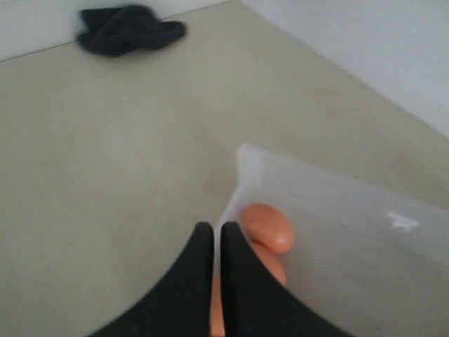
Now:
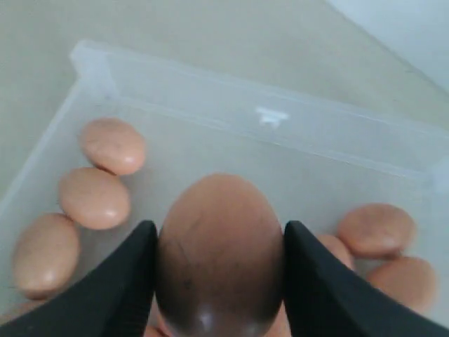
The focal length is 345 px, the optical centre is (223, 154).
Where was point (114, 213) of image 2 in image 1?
hidden
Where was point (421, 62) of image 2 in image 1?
out of view
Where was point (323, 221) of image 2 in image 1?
out of view
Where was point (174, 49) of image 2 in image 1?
[307, 153]
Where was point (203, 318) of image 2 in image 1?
out of view
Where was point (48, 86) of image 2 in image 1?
[210, 173]
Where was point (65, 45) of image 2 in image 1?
[223, 143]
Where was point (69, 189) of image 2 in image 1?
hidden
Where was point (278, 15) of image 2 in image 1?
[399, 133]
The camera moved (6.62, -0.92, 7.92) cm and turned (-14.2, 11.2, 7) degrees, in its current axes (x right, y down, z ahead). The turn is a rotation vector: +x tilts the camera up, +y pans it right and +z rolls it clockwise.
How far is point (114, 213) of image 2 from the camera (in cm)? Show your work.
In image 1: hidden, so can't triangulate
Depth by eye ≈ 25.1 cm
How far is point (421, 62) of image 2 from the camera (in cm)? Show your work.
In image 1: out of view, so can't triangulate
Depth by eye ≈ 37.5 cm
